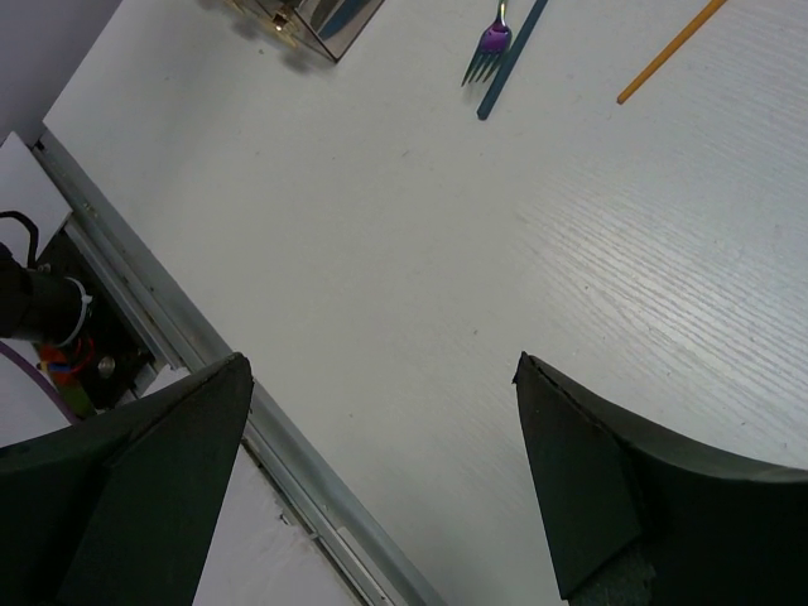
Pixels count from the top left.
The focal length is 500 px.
- end effector approach offset of the orange stick: 23.6 centimeters.
- lateral correction for the orange stick: Right.
